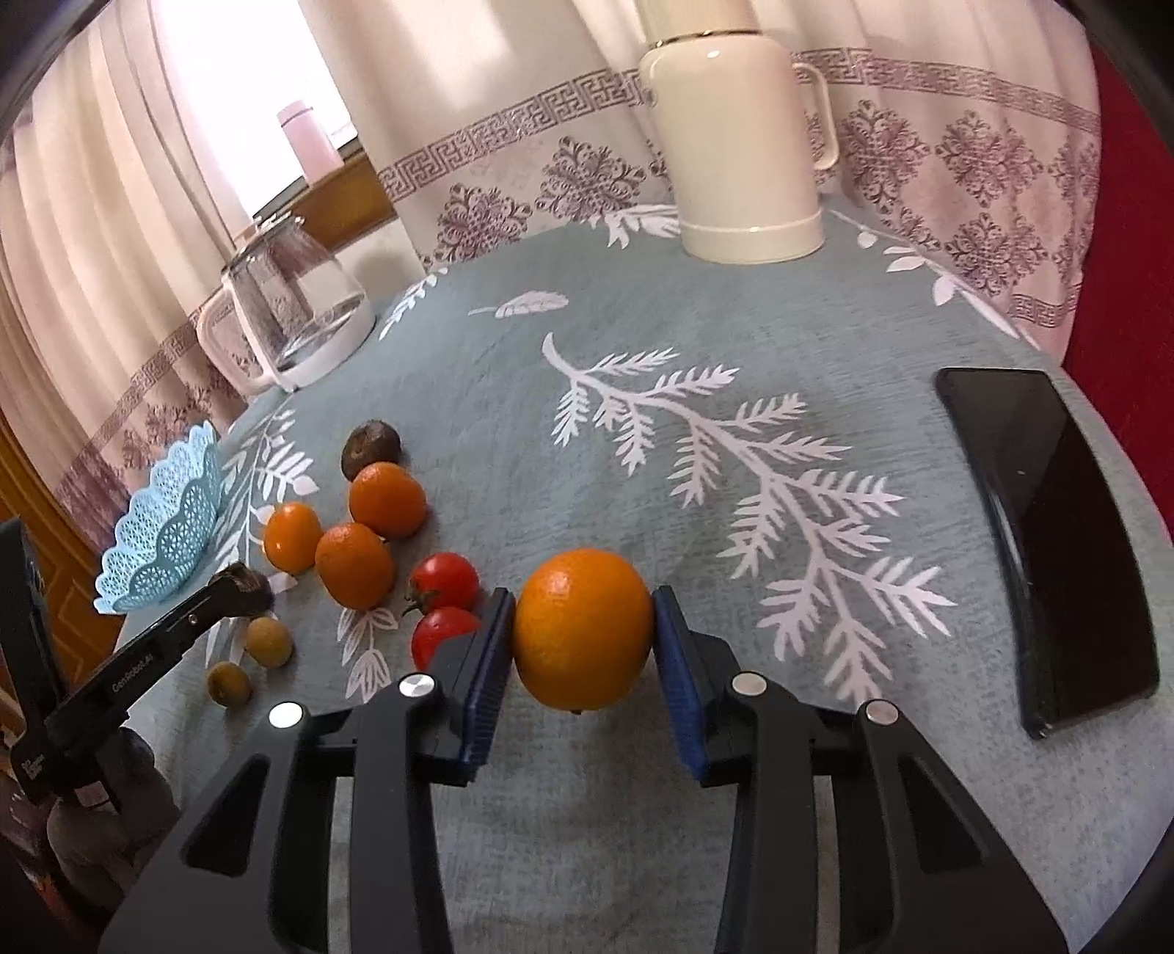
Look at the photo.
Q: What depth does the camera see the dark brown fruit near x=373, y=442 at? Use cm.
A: ~25.0 centimetres
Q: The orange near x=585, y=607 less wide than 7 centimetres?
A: yep
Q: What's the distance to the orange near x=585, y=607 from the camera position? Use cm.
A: ~10.2 centimetres
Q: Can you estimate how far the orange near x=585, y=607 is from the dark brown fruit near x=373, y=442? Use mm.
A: ~202 millimetres
